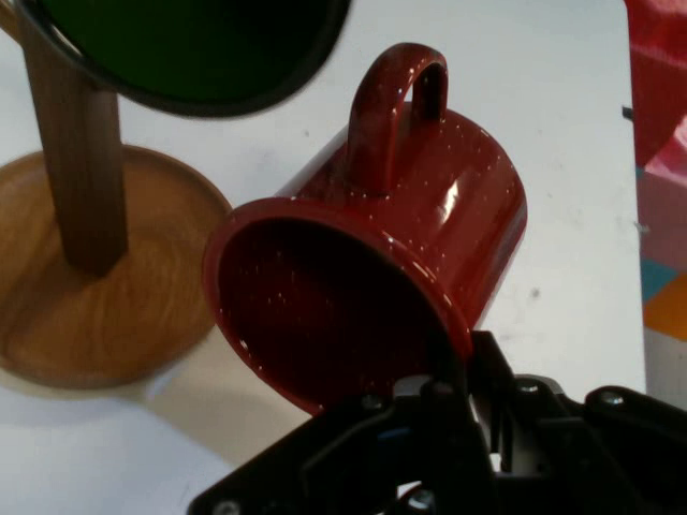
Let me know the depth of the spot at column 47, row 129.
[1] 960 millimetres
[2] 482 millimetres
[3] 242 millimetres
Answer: [3]
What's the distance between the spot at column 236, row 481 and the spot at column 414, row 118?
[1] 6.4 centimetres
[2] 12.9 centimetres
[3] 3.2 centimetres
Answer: [2]
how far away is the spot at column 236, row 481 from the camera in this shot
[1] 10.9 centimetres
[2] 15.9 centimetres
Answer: [1]
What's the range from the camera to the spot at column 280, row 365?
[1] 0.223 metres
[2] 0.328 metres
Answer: [1]
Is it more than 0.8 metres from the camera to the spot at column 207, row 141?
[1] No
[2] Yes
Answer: [1]
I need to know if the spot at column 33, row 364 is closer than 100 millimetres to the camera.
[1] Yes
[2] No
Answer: [2]
